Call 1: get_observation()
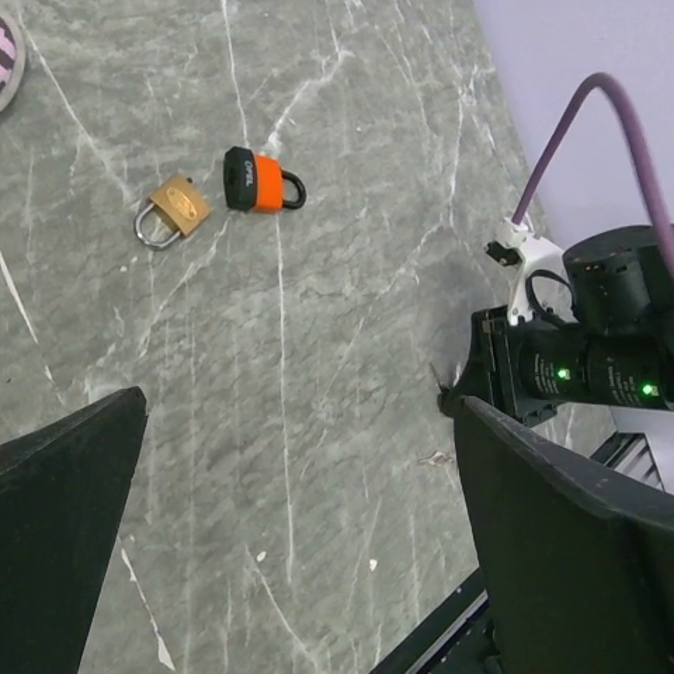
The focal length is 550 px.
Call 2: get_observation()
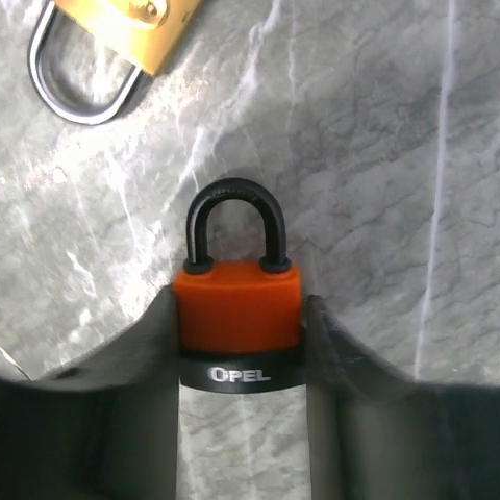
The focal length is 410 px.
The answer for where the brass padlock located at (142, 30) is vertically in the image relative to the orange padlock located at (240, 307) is up.
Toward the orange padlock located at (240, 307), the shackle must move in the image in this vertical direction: down.
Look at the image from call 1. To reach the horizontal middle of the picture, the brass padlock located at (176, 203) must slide right.
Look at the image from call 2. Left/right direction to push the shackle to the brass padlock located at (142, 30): left.
